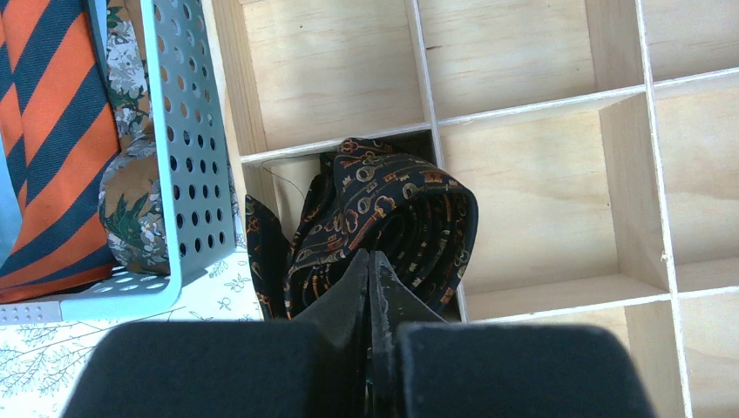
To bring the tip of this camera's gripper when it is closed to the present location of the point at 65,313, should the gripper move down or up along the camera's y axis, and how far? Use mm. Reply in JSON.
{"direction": "down", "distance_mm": 31}

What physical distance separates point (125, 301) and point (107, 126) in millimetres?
140

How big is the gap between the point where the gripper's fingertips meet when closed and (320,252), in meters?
0.045

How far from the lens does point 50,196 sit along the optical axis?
25.0 centimetres

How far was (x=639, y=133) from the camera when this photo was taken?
197 mm

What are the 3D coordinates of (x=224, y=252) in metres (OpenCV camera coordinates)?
(-0.095, 0.025, 0.240)

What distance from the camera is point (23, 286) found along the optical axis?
0.193 m

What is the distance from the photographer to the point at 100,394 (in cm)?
3.0

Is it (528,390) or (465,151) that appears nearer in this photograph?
(528,390)

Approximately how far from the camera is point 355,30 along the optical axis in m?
0.242

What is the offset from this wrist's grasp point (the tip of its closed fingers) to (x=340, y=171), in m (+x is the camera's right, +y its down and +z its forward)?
(-0.015, -0.038, 0.033)

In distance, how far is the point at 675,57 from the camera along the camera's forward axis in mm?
228

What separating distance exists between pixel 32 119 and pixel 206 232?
0.157 metres

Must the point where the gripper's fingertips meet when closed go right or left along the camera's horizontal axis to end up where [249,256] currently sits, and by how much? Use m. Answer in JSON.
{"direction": "left", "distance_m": 0.067}

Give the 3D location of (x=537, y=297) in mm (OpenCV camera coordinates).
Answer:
(98, 50, 225)

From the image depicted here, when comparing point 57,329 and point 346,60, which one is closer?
point 346,60

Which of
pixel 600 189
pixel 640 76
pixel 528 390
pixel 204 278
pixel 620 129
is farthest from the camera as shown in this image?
pixel 204 278

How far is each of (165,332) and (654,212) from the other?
0.232 metres

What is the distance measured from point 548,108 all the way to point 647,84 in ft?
0.154

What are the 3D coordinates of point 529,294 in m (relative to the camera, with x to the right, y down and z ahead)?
(0.096, 0.050, 0.231)

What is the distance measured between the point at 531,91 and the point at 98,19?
28.8 cm

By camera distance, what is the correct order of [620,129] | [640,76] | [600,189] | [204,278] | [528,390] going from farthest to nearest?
[204,278] → [600,189] → [620,129] → [640,76] → [528,390]

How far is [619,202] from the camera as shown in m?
0.226

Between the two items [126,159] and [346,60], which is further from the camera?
[346,60]

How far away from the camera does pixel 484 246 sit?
245 mm

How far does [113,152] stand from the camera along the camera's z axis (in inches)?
10.01
